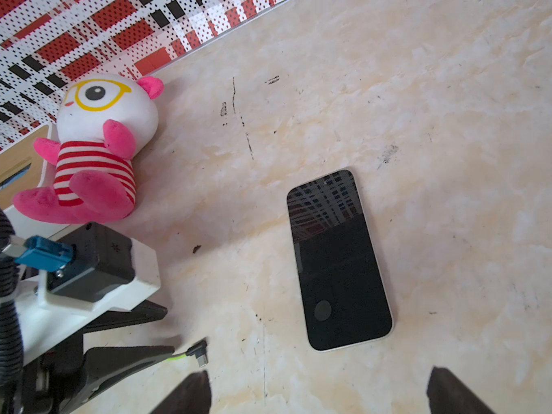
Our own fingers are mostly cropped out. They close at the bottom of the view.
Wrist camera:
**Vertical offset of the pink plush toy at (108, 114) w.r.t. gripper axis, gripper frame. Report lengths in inches.**
up: 2.7 inches

**What's the straight-line gap from fingertip to the phone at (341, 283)? Report lengths in inches.**
about 5.7 inches

**Need to know: does aligning with the pink plush toy require a leftward move of the jaws? Yes or no?**
yes

**How far does the camera sit from the pink plush toy? Report lengths in inches.**
about 12.6 inches

